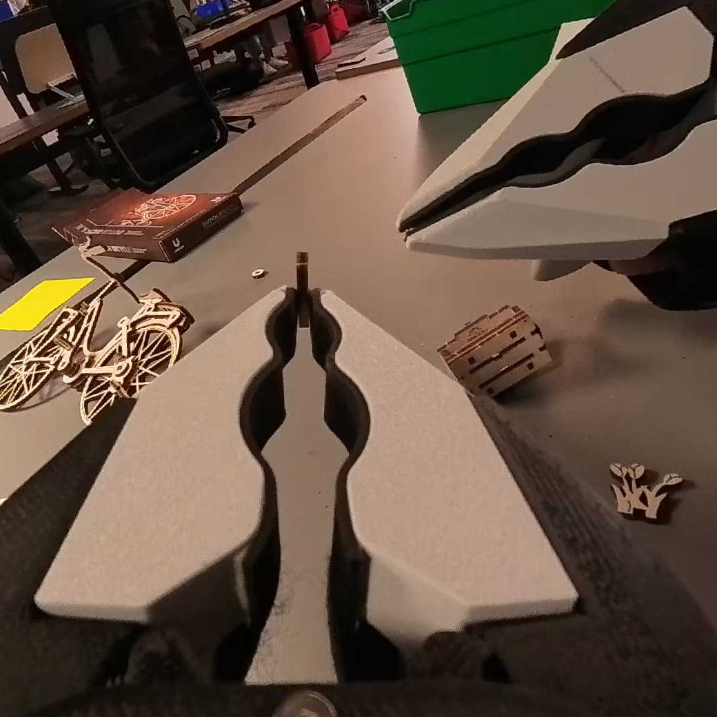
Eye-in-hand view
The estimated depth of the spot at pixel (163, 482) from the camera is 7.8 centimeters.
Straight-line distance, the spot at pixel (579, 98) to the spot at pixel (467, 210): 4.6 centimeters.
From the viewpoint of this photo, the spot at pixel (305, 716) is 5.2 centimeters away.
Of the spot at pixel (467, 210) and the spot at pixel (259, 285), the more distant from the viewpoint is the spot at pixel (259, 285).
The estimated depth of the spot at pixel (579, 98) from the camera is 15.7 centimeters.
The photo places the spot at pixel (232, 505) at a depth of 7.5 centimeters.
